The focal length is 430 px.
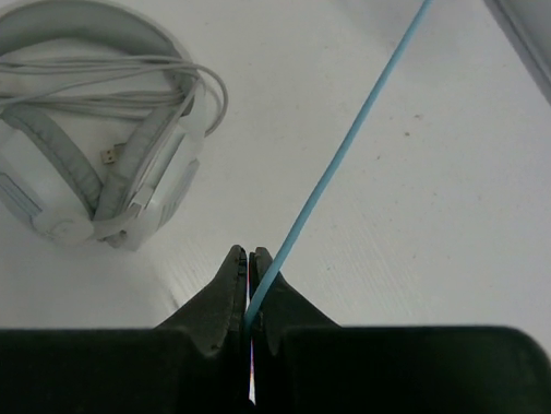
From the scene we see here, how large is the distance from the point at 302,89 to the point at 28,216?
11.04 inches

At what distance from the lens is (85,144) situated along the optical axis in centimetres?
36.3

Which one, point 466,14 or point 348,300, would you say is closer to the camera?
point 348,300

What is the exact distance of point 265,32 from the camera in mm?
438

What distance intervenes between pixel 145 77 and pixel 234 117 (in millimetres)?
90

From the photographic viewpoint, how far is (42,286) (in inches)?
13.15

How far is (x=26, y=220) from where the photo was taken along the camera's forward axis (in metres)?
0.286

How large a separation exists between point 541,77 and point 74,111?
562 millimetres

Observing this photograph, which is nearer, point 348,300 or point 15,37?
point 15,37

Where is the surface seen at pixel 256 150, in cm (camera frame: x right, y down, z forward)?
(-1.8, -5.5, 41.0)

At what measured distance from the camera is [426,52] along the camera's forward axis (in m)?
0.494

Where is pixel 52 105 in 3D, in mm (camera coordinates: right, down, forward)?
(-185, -84, 343)

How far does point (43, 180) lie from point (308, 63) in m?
0.288

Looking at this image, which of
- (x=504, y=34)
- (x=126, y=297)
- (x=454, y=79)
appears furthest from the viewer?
(x=504, y=34)

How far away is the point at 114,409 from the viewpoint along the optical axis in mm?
30

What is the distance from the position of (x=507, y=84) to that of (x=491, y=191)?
14.3 centimetres

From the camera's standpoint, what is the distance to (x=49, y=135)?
274mm

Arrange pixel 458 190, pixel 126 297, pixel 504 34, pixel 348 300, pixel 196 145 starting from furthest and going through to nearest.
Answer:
1. pixel 504 34
2. pixel 458 190
3. pixel 348 300
4. pixel 126 297
5. pixel 196 145

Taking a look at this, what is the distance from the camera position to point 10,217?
0.336 meters

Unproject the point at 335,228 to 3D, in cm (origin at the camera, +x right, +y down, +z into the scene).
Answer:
(5.7, 2.1, 41.7)

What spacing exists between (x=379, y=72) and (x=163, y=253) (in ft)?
0.982

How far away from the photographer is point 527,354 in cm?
3.4
